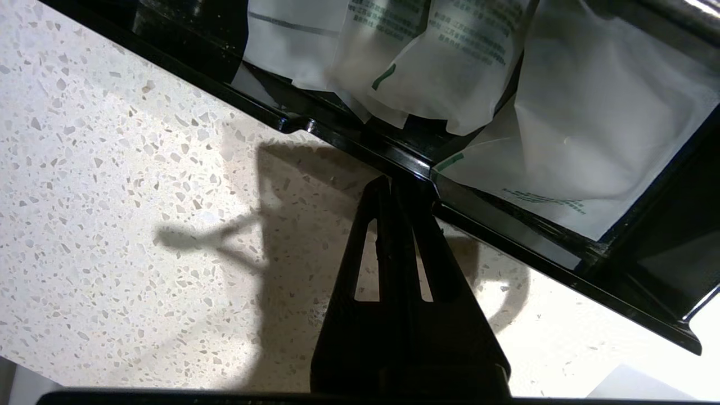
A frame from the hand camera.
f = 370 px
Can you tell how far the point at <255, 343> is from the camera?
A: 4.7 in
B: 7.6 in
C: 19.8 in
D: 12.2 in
B

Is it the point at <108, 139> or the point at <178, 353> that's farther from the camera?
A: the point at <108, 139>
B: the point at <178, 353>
B

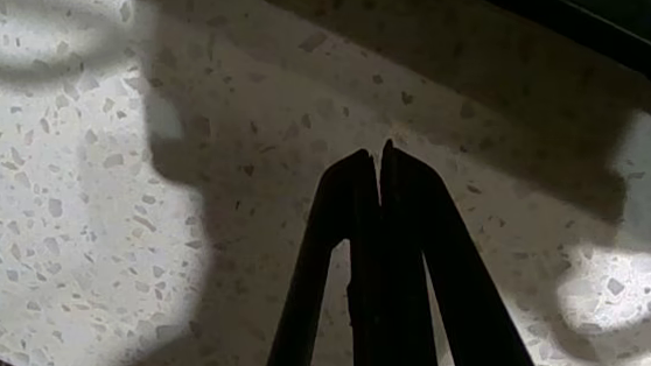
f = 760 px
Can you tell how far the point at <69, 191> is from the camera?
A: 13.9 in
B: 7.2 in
B

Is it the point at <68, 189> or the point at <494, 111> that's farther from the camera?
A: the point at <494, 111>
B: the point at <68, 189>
B

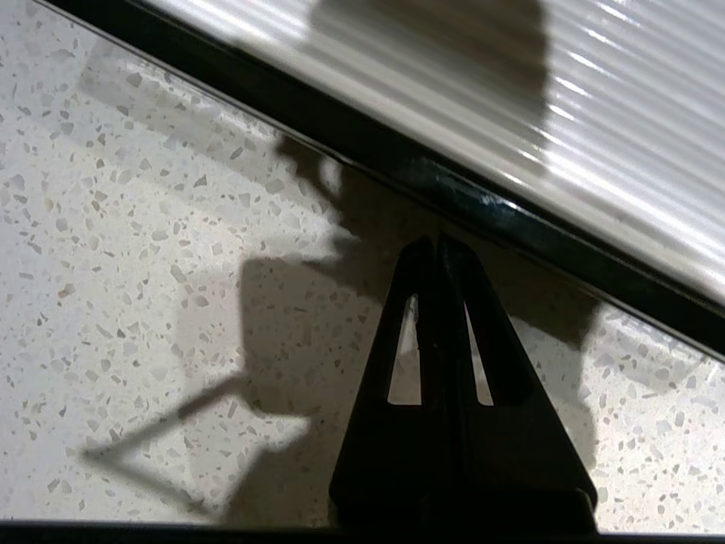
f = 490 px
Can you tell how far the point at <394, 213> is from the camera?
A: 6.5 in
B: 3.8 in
A

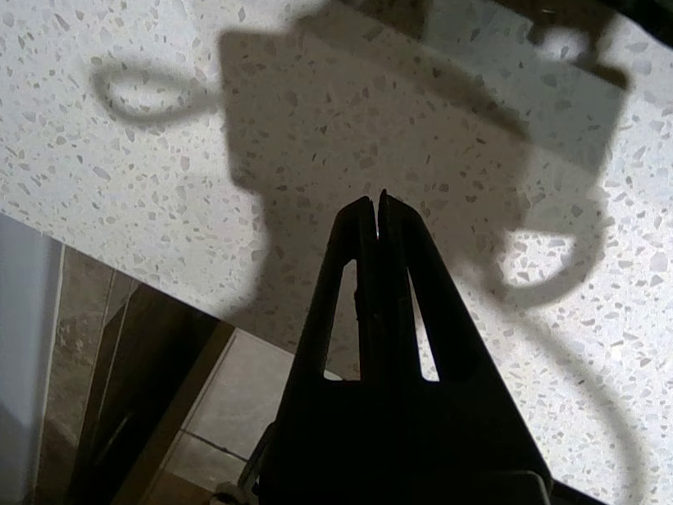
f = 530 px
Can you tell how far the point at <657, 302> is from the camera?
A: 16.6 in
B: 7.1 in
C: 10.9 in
B

